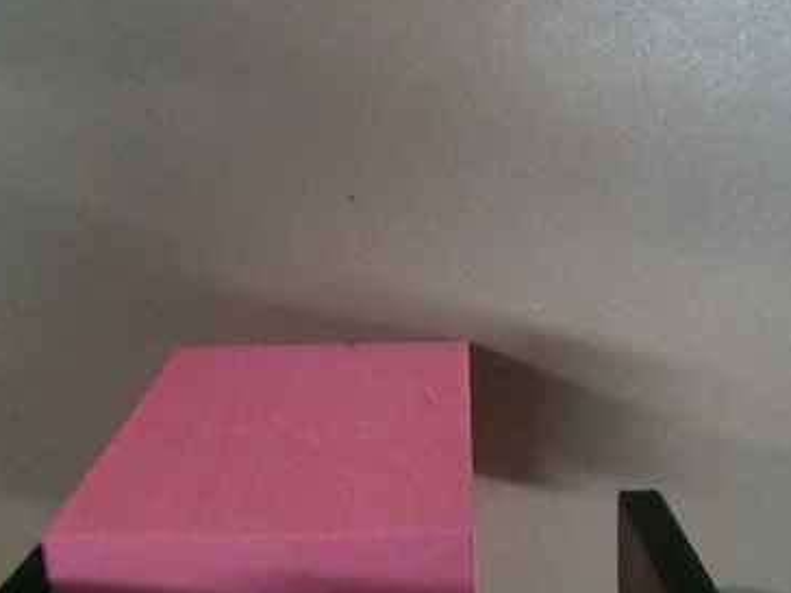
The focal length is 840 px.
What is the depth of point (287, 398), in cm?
15.0
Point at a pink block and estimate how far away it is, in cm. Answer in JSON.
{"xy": [261, 548], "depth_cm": 11.3}
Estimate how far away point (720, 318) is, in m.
0.17
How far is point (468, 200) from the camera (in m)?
0.16
